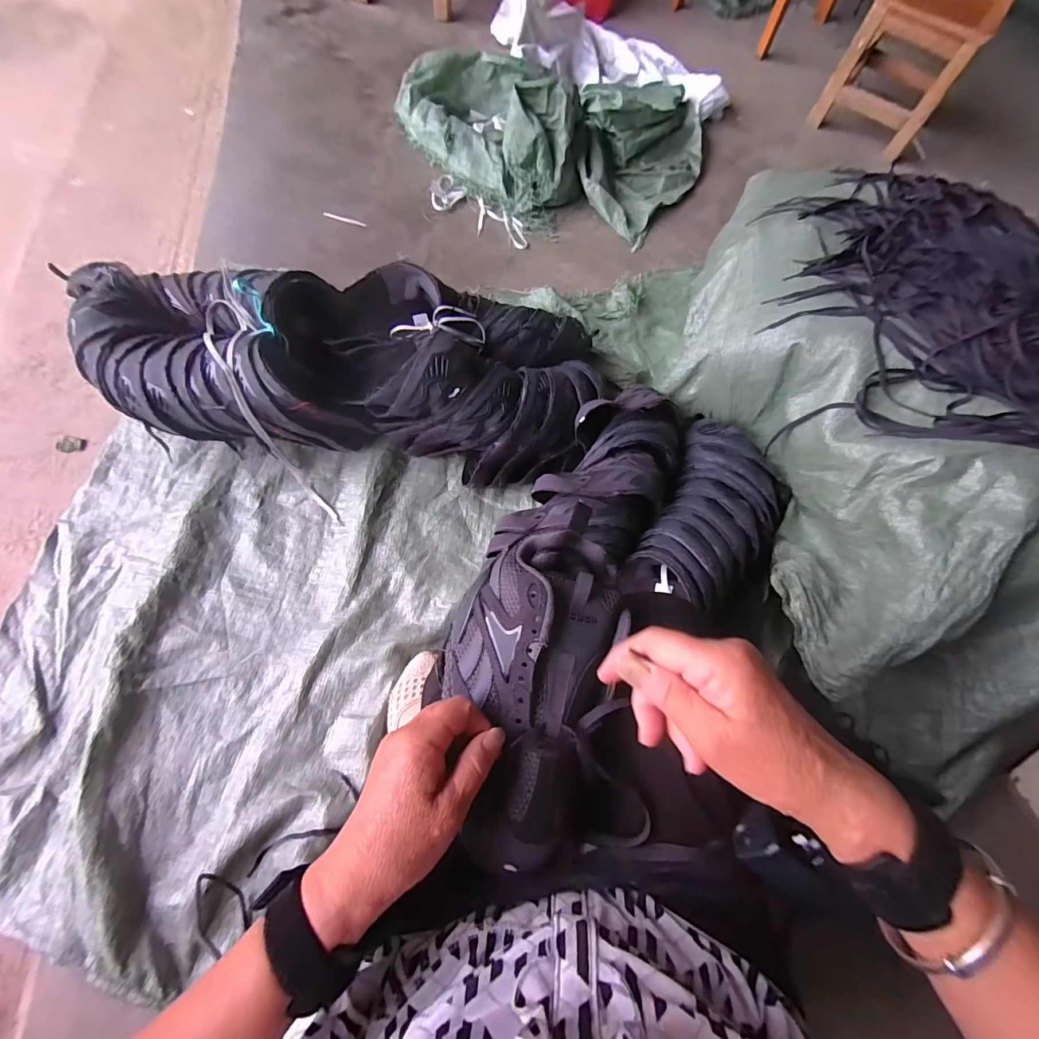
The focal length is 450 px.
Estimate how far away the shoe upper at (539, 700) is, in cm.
33.2
